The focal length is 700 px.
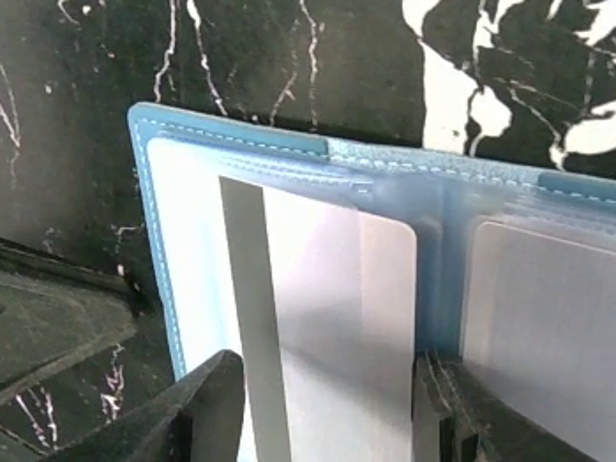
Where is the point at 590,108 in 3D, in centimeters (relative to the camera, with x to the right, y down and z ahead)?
(4.7, -2.0, 11.4)

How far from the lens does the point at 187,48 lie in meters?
0.16

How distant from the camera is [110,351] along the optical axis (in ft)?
0.74

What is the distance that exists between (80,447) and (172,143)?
0.295 ft

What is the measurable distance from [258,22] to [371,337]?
0.228ft

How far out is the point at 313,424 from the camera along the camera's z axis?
17.1 cm

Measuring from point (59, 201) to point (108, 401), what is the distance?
75 millimetres

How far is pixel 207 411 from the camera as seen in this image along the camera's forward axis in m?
0.11

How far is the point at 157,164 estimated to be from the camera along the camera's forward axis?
17.5cm

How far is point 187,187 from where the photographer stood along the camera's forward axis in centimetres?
16.9

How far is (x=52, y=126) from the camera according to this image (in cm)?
19.5

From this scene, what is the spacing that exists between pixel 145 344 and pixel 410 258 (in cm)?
10.8

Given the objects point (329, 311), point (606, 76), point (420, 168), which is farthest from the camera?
point (329, 311)

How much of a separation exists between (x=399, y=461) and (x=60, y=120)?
125 millimetres

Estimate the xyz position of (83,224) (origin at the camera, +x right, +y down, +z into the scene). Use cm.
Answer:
(-6.4, -0.1, 20.6)

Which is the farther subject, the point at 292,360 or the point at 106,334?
the point at 106,334

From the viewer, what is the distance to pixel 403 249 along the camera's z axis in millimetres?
138

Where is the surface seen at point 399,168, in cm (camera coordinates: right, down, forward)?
(1.8, -1.2, 13.5)

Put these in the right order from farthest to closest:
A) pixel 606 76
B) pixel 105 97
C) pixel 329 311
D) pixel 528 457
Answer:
pixel 105 97 > pixel 329 311 > pixel 606 76 > pixel 528 457

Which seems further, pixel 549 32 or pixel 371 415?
pixel 371 415

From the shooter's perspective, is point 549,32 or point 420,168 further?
point 420,168

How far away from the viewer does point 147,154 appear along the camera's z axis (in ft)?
0.58
